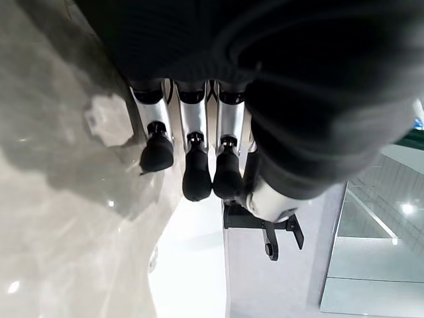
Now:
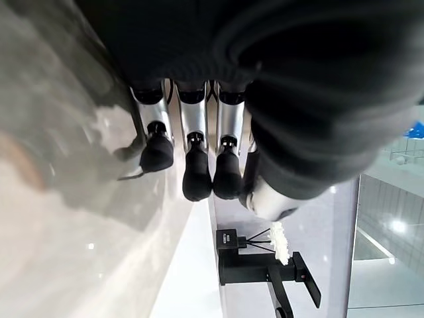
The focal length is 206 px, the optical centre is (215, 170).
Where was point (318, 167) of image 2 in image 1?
on the gripper
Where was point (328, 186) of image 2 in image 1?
on the gripper
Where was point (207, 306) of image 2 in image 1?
[212, 242]
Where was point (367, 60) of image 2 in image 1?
on the gripper
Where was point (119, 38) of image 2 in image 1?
on the gripper
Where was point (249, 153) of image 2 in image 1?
on the gripper
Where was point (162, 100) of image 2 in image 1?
on the gripper
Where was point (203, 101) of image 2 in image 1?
on the gripper
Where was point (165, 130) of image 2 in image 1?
on the gripper
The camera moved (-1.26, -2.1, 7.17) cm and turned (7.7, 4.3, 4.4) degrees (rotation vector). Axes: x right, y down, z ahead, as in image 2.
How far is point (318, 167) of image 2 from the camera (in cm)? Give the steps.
Match in image 1: it moves with the camera, so can't triangulate
Depth: about 6.4 cm
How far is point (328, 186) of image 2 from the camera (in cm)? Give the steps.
Match in image 1: it moves with the camera, so can't triangulate
Depth: about 7.3 cm
